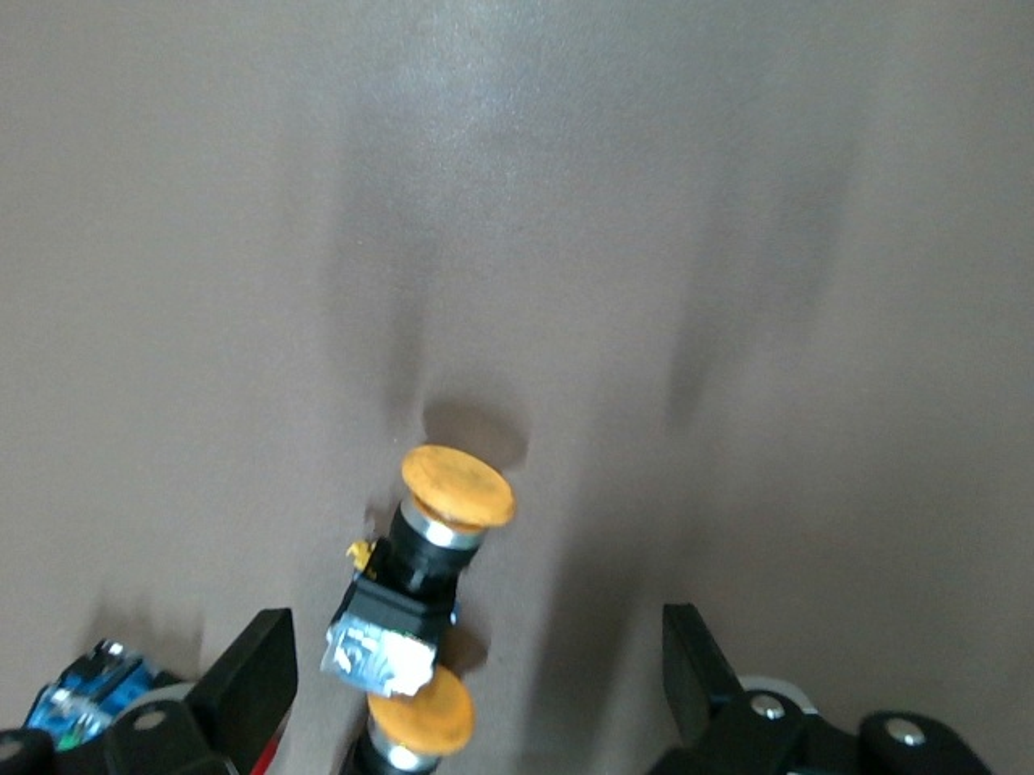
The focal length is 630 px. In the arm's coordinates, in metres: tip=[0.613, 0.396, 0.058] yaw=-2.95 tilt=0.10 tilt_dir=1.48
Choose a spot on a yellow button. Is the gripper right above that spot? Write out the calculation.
Yellow button: at (461, 488)
Going straight down, the gripper lands at: (492, 526)
Offset right in the image ≈ -0.007 m
Offset up in the image ≈ 0.025 m
Image right, in the arm's axes = (cos(yaw), sin(yaw)) = (cos(-2.95), sin(-2.95)) = (-0.982, -0.190)
Image up, in the arm's axes = (-sin(yaw), cos(yaw)) = (0.190, -0.982)
Move = offset right × image right + offset up × image up = -0.007 × (-0.982, -0.190) + 0.025 × (0.190, -0.982) = (0.012, -0.023) m
New position = tip + move = (0.613, 0.396) + (0.012, -0.023) = (0.625, 0.373) m
Length of the move = √(0.012² + (-0.023)²) = 0.026 m
Lined up (within 0.02 m)? 0.026 ≥ 0.02, so no
